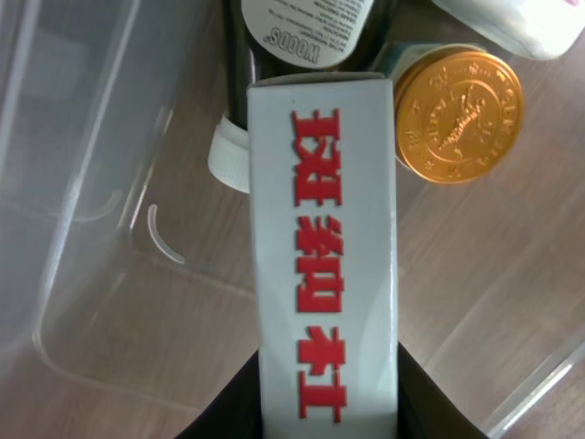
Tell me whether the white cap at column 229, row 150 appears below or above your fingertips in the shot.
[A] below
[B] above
[B] above
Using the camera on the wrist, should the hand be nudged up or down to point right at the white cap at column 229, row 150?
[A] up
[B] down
[A] up
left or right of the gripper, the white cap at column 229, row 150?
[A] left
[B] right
[A] left
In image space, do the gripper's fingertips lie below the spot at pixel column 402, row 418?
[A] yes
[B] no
[B] no
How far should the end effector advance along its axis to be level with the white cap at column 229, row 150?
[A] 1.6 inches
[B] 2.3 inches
[B] 2.3 inches
